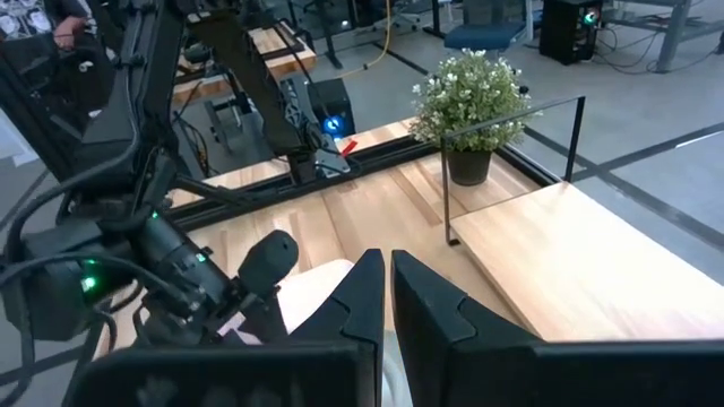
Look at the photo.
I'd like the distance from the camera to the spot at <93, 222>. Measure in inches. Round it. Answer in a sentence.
In camera coordinates, the spot at <93, 222> has a depth of 11 inches.

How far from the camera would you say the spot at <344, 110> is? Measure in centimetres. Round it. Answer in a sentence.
Measured from the camera, the spot at <344, 110> is 234 centimetres away.

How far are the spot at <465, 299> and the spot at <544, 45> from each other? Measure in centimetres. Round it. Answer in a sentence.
The actual distance between the spot at <465, 299> and the spot at <544, 45> is close to 462 centimetres.

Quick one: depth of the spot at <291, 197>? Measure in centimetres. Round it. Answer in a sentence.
The distance from the camera to the spot at <291, 197> is 75 centimetres.

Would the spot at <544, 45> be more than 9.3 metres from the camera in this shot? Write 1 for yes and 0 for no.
0

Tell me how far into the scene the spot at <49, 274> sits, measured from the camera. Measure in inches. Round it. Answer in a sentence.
In camera coordinates, the spot at <49, 274> has a depth of 9 inches.

